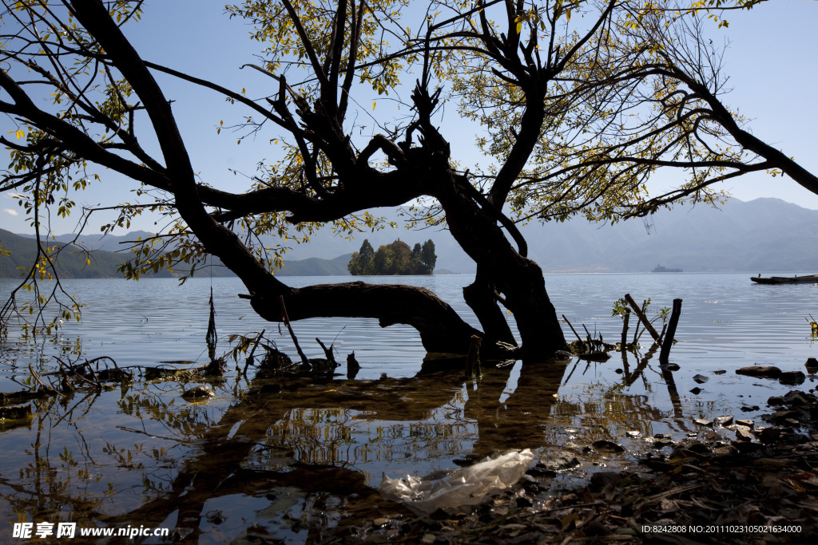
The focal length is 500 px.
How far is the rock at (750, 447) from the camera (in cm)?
518.4
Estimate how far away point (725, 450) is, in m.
5.062
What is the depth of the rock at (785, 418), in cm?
664.1
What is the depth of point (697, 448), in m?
5.238
